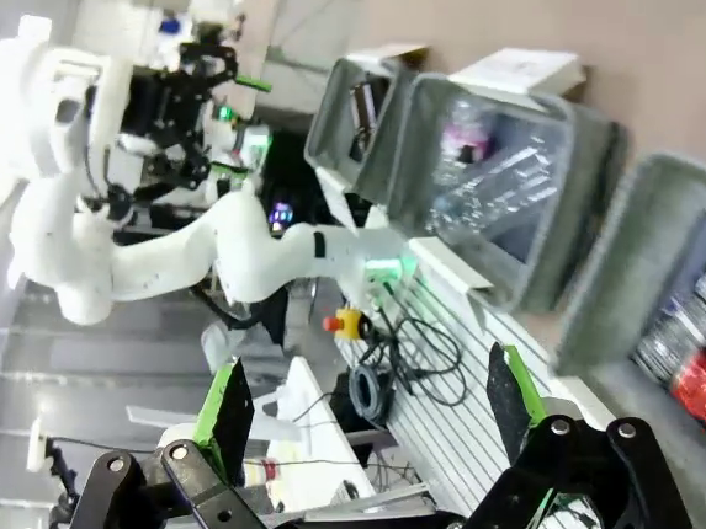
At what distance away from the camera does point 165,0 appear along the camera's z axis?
432.5 centimetres

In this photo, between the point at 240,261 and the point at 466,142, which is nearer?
the point at 466,142

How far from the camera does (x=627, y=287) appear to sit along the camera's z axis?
36.6 centimetres

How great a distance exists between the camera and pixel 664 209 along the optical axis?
1.093 feet

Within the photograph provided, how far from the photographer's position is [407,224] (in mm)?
631

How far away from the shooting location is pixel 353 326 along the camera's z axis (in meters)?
1.072

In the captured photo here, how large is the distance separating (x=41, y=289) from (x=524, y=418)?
4.703m

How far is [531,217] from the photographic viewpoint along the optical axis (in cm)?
50.2

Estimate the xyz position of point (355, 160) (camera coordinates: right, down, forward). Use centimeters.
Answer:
(0.5, -21.2, 90.3)

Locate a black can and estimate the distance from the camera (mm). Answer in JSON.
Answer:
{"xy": [679, 324], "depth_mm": 324}

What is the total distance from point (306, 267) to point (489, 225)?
457 millimetres

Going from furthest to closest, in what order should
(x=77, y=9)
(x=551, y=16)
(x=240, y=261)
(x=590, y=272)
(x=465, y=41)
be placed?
1. (x=77, y=9)
2. (x=240, y=261)
3. (x=465, y=41)
4. (x=551, y=16)
5. (x=590, y=272)

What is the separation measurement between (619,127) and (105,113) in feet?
1.590

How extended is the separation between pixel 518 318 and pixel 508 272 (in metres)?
0.059

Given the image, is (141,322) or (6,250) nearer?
(6,250)

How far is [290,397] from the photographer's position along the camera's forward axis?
121.2 centimetres

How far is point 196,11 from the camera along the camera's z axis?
455.5 centimetres

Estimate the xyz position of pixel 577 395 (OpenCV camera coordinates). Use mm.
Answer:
(193, 113, 344)
